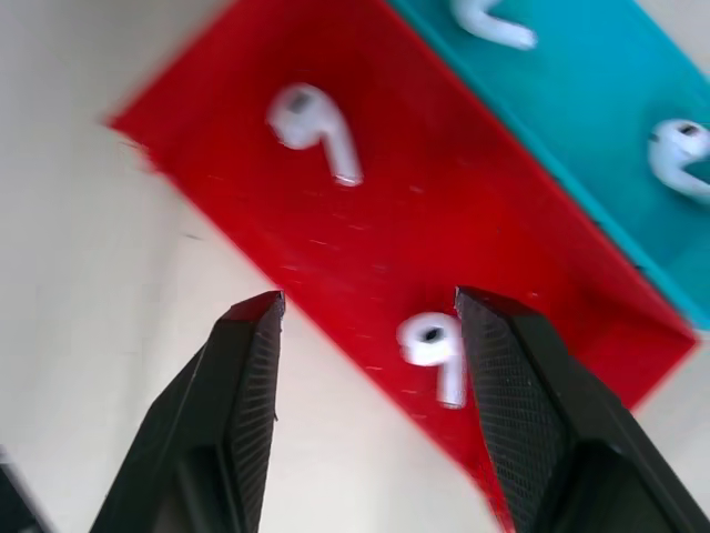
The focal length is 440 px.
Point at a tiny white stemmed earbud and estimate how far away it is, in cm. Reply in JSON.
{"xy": [679, 143], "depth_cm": 14.5}
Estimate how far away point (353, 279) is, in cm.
14.7
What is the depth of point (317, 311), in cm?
14.6
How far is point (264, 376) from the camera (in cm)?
7.8
